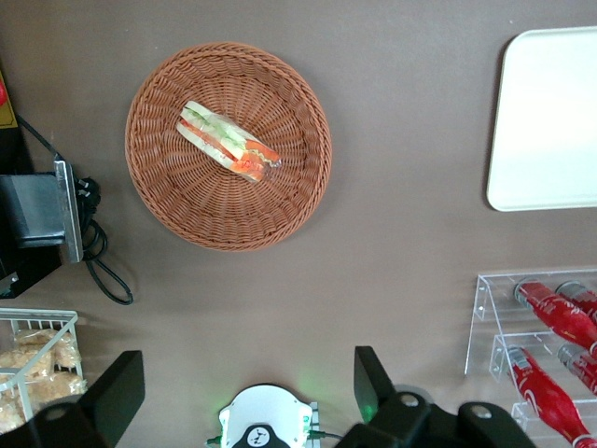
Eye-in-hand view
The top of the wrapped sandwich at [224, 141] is 13.4 cm above the table.
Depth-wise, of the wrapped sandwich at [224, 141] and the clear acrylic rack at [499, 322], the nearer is the wrapped sandwich.
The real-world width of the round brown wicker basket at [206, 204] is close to 29.2 cm.
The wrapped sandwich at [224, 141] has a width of 5.3 cm.
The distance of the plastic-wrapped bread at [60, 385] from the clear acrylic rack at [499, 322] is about 80.6 cm.
